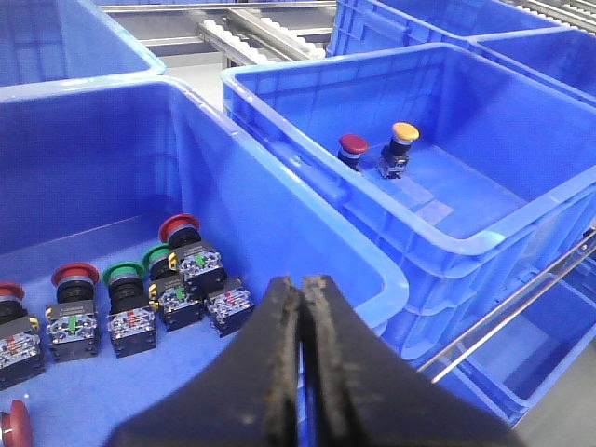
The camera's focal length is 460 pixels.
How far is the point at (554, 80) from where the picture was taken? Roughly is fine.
66 centimetres.
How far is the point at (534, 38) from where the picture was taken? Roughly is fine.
87 centimetres.
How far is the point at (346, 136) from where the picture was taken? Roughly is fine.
59 centimetres.
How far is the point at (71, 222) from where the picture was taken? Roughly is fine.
46 centimetres.
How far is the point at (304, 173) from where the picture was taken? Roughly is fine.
40 centimetres.
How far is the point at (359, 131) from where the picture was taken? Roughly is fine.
66 centimetres.
